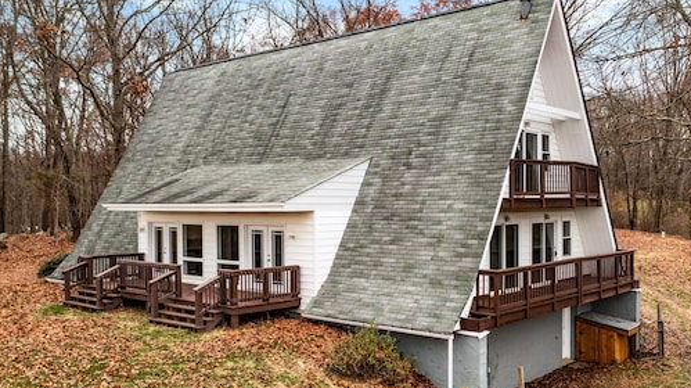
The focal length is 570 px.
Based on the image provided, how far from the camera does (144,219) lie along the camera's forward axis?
18123mm

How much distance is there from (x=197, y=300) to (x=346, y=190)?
469cm

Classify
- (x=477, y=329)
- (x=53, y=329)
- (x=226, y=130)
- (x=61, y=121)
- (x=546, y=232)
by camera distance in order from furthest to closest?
(x=61, y=121), (x=226, y=130), (x=546, y=232), (x=53, y=329), (x=477, y=329)

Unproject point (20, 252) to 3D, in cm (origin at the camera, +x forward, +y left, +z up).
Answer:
(2866, 1599, -291)

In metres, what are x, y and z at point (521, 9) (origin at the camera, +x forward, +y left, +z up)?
(15.72, -4.83, 5.07)

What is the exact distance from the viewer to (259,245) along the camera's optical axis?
15716 mm

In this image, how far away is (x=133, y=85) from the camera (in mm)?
30154

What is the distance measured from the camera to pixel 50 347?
1259 cm

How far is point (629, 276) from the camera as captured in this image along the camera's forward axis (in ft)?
54.9

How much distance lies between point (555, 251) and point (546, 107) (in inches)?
174

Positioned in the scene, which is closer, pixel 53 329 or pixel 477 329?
pixel 477 329

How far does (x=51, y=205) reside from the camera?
3387 cm

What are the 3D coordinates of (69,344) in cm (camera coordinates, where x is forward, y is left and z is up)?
(1285, 613, -335)

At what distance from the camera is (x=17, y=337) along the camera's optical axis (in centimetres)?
1337

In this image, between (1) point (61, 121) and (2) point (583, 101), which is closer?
(2) point (583, 101)

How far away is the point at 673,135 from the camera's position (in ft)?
109

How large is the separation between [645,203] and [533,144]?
102 ft

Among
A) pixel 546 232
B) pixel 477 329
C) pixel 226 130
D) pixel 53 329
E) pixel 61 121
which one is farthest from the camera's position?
pixel 61 121

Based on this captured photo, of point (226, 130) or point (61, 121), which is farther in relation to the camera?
point (61, 121)

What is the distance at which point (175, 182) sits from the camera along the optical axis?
61.4ft

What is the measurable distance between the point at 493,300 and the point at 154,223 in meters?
10.8

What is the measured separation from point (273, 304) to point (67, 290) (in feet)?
23.4

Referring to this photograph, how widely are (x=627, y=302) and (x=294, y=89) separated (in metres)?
12.9
